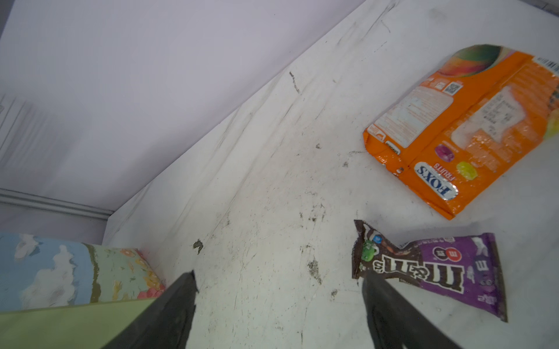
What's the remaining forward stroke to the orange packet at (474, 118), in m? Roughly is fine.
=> About 0.12 m along the axis.
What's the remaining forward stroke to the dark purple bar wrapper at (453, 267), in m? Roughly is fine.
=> About 0.05 m along the axis.
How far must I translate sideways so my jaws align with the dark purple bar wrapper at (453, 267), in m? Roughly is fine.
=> For the dark purple bar wrapper at (453, 267): 0.15 m right.
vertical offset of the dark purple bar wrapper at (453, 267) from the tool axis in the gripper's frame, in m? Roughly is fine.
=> The up/down offset of the dark purple bar wrapper at (453, 267) from the tool axis, in the gripper frame, is 0.06 m down.
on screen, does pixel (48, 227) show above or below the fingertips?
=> In the image, pixel (48, 227) is above the fingertips.
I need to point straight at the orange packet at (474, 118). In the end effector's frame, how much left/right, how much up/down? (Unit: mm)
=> In gripper coordinates, pointing the fingers straight at the orange packet at (474, 118) calls for a shift of 189 mm right and 44 mm up.
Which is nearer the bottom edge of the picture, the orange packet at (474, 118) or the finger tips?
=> The finger tips are closer to the bottom edge than the orange packet at (474, 118).
